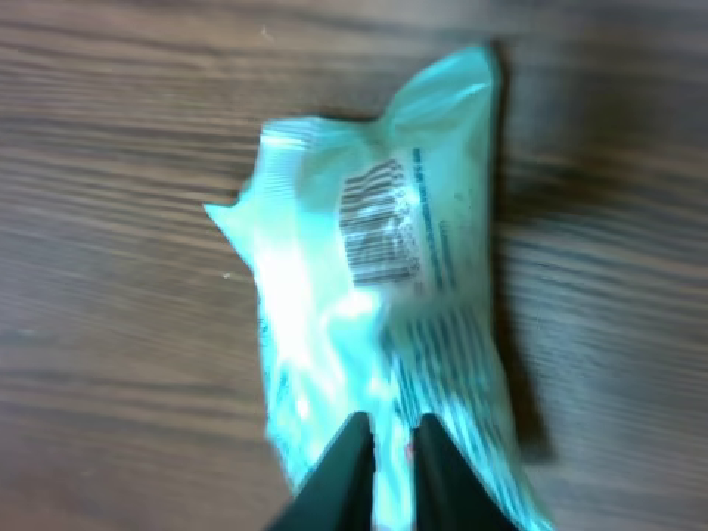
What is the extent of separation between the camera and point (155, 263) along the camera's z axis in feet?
0.542

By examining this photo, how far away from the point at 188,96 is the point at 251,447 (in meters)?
0.130

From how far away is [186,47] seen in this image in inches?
5.02

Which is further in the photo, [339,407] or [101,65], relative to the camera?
[101,65]

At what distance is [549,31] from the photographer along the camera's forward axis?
3.76 inches

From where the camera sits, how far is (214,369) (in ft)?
0.584

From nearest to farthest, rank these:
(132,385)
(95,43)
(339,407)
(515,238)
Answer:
(339,407) → (515,238) → (95,43) → (132,385)

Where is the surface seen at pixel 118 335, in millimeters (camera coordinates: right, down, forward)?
(-89, 27, 189)

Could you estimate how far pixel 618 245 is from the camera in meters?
0.108

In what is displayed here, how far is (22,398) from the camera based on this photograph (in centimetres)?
23.5

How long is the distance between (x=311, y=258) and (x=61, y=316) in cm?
15.3

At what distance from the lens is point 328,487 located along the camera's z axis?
6.5 centimetres

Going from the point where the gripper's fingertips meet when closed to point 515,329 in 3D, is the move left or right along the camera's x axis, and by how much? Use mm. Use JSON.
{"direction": "right", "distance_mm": 37}

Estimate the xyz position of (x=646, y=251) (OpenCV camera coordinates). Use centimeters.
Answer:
(6.8, -0.3, 10.6)

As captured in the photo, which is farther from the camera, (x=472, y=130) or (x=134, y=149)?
(x=134, y=149)

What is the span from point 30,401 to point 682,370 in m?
0.264

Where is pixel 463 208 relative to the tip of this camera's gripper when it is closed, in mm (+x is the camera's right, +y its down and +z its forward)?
(15, -46, 2)

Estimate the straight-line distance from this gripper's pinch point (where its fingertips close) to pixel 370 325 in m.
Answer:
0.024

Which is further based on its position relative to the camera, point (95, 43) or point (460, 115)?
point (95, 43)

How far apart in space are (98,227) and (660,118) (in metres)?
0.168

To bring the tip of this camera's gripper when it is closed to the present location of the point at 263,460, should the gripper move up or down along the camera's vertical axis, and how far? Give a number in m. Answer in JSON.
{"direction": "down", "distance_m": 0.042}

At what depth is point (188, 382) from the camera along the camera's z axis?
186mm

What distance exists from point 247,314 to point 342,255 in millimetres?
81

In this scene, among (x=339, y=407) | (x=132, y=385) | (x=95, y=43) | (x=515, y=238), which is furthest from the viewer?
(x=132, y=385)

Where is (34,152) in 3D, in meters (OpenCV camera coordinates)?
(-0.104, -0.037, 0.163)

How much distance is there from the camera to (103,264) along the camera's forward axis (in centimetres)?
17.4
